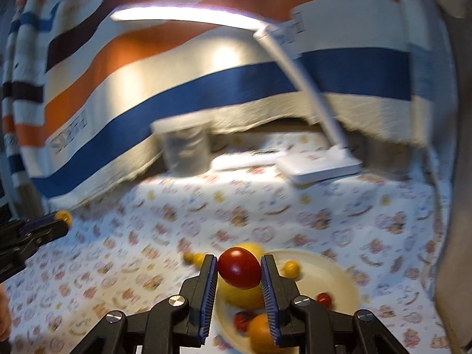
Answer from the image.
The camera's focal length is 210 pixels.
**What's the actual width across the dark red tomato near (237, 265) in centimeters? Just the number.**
2.8

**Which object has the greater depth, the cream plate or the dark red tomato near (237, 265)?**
cream plate

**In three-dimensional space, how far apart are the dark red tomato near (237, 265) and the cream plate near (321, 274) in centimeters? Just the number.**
23.0

